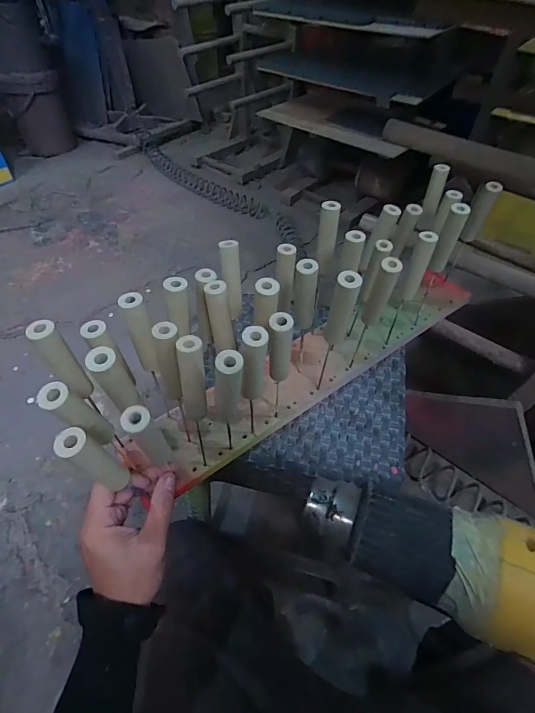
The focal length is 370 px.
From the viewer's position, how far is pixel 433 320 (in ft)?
1.750

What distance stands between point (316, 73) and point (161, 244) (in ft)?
3.432

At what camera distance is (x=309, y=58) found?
1.628 metres

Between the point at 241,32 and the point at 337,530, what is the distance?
2249 mm

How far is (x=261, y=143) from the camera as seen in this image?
2.250m

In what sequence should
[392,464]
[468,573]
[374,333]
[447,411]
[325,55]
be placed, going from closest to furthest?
1. [468,573]
2. [392,464]
3. [374,333]
4. [447,411]
5. [325,55]

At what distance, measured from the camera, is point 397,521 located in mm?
218

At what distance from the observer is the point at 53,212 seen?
1807 mm

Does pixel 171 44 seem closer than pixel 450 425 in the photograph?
No

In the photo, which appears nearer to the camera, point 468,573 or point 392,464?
point 468,573

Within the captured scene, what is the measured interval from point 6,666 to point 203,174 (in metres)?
1.901

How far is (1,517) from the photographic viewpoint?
854 mm

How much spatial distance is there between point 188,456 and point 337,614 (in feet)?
1.827

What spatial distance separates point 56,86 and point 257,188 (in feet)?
4.749

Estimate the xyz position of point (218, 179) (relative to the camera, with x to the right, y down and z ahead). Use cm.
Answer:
(-24.2, -87.7, 180.9)

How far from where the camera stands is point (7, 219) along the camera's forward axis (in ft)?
5.704

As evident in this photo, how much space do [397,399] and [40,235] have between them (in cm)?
175.4

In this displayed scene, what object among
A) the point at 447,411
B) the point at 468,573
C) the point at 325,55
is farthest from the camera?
the point at 325,55

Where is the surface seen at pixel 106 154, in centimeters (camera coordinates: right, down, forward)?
(-97.4, -121.8, 221.1)

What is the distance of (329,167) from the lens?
1685mm

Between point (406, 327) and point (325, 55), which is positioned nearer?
point (406, 327)

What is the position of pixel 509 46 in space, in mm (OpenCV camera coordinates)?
(647, -830, 980)

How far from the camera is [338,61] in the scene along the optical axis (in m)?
1.542
